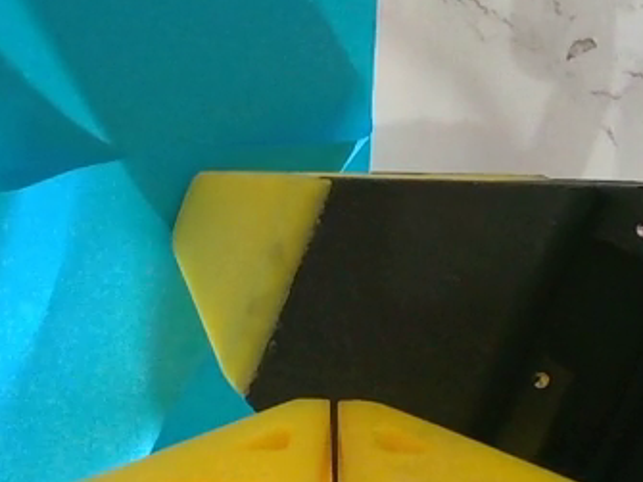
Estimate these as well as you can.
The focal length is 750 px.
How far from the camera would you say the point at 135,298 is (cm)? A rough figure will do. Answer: It's roughly 14 centimeters from the lens.
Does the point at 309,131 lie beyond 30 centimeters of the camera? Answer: no
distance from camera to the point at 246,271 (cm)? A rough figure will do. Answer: I'd say 12 centimeters.
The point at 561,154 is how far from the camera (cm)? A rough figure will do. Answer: I'd estimate 21 centimeters.
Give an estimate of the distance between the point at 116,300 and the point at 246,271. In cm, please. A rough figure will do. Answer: Roughly 3 centimeters in a straight line.
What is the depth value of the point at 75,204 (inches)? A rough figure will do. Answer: Roughly 5 inches from the viewpoint.
